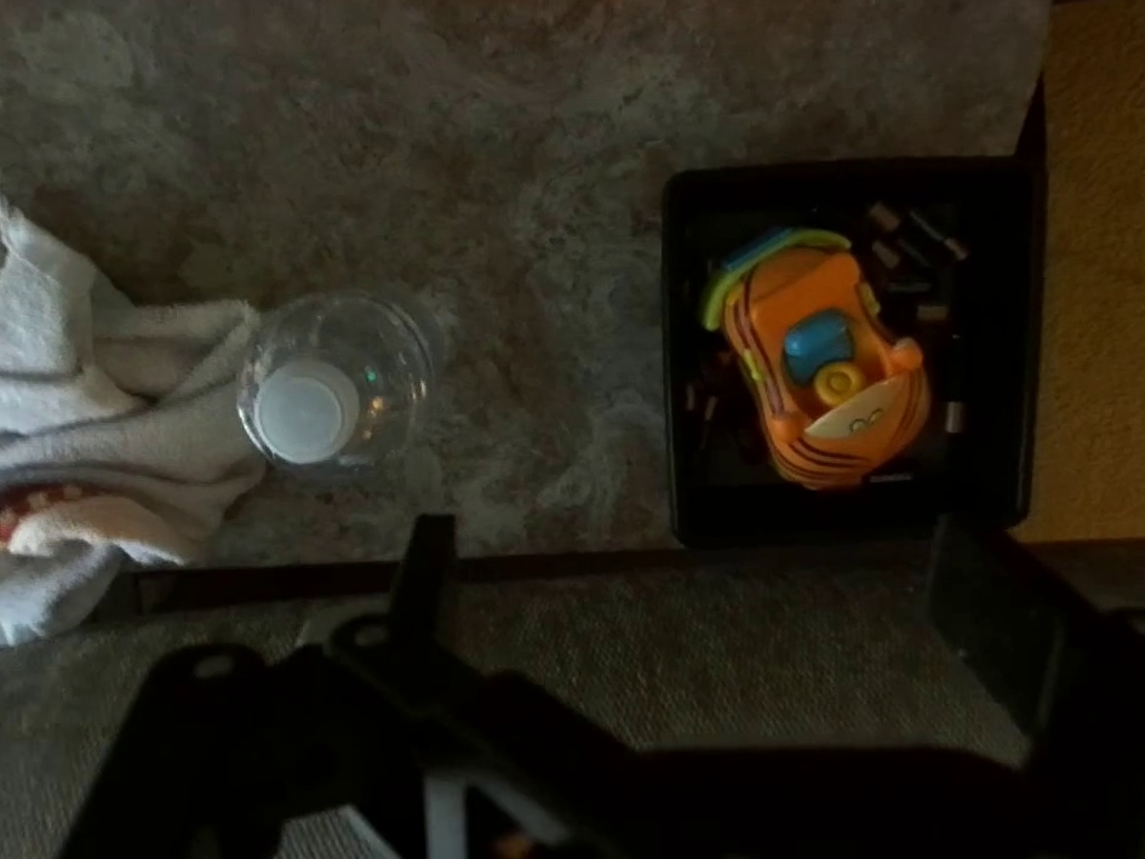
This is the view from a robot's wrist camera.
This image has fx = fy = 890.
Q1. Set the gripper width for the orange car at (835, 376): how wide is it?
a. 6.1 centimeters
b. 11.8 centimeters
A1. a

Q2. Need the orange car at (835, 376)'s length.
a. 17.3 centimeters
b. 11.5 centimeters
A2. b

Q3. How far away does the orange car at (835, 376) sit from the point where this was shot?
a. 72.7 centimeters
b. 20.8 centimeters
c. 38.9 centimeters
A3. c

